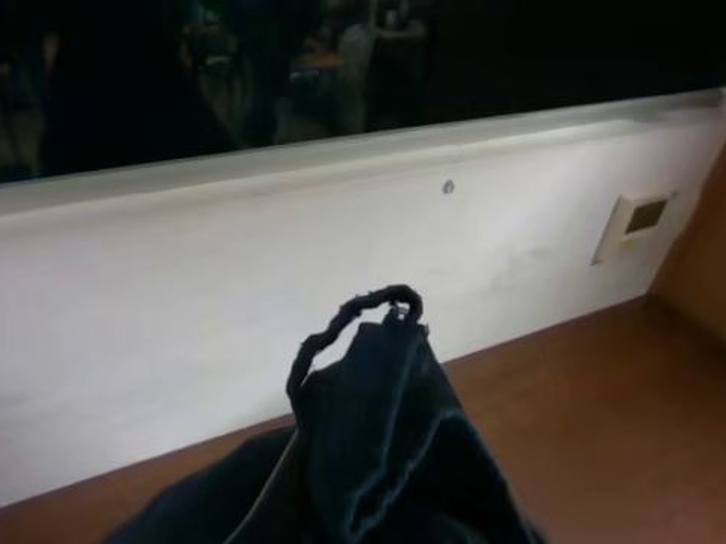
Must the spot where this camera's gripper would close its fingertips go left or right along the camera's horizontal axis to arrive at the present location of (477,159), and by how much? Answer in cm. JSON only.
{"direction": "right", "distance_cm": 14.4}

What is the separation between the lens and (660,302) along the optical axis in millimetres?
996

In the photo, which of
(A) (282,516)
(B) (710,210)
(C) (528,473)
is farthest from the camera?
(B) (710,210)

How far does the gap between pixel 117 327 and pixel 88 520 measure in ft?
0.840

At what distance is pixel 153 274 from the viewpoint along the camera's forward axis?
49.7cm

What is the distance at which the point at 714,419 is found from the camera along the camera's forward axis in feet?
2.504

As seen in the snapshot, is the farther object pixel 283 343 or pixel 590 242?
pixel 590 242

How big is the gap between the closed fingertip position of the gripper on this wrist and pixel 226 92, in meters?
0.465

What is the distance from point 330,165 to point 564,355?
0.567 meters

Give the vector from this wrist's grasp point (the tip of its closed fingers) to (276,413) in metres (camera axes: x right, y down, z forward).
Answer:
(-0.122, 0.171, 0.611)

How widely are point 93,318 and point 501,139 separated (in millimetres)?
506

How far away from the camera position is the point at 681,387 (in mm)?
812

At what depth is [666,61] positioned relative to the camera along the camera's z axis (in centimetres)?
72.0

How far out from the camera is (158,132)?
47.7 centimetres

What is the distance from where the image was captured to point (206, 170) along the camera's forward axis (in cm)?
48.2

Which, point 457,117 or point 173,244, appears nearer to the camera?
point 173,244

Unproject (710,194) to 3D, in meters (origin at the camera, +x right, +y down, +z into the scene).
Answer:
(0.618, -0.139, 0.890)

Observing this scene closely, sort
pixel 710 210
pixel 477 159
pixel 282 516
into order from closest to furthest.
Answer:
pixel 282 516 → pixel 477 159 → pixel 710 210

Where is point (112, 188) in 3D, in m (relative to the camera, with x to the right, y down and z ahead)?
(-0.233, -0.078, 0.447)

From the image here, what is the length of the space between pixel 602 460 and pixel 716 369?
33.2cm

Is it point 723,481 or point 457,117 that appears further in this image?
point 723,481

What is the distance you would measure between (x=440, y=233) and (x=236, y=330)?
0.288 meters

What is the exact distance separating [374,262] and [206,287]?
21.0cm

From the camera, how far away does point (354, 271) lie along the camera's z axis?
61.9 cm

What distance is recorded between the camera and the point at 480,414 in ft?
2.420

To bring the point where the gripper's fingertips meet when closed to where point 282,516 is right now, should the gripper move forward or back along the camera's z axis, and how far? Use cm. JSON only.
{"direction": "back", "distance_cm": 3.5}

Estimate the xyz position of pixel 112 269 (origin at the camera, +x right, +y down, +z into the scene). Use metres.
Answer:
(-0.248, -0.002, 0.475)
